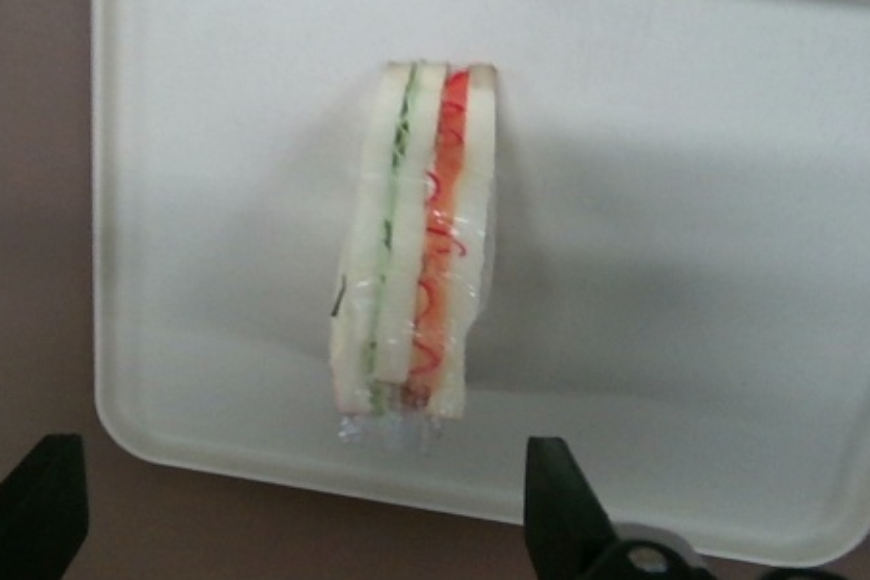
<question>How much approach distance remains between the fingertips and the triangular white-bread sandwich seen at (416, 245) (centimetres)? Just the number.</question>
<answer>10.5</answer>
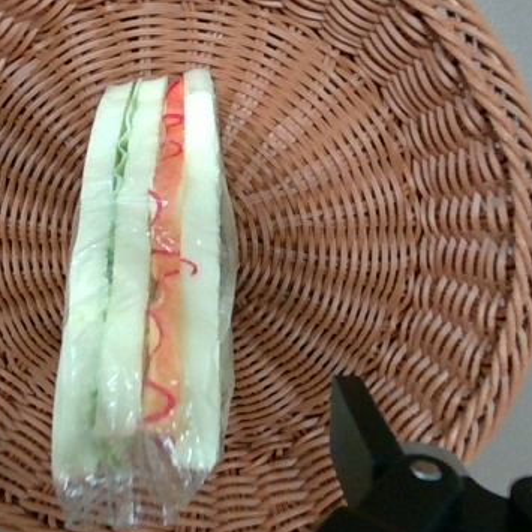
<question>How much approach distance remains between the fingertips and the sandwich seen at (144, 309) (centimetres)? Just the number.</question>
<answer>2.0</answer>
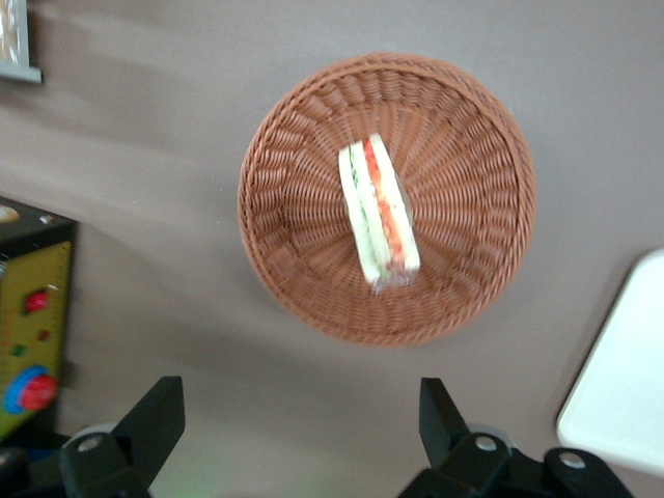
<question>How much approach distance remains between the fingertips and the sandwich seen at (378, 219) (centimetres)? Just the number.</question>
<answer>20.4</answer>
